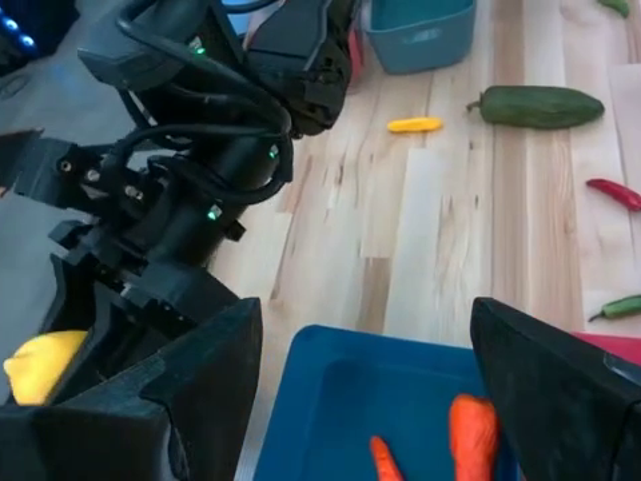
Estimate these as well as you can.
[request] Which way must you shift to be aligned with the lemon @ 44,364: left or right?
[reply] Should be left.
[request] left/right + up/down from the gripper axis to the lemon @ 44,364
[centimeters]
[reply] Go 15.9 cm left and 8.0 cm down.
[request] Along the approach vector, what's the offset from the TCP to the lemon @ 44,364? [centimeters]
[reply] Around 9.3 cm forward.
